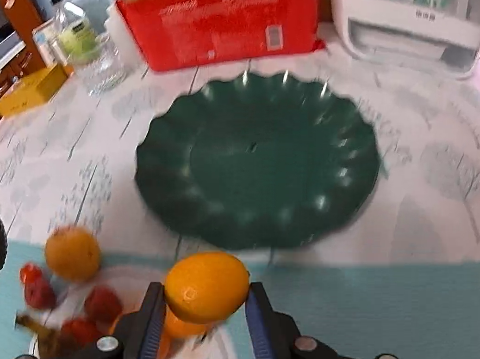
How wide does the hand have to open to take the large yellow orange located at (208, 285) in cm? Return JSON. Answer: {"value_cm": 3}
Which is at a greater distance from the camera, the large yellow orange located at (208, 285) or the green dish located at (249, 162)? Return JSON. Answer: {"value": "green dish"}
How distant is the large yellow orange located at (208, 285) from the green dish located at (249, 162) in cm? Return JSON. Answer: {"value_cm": 19}
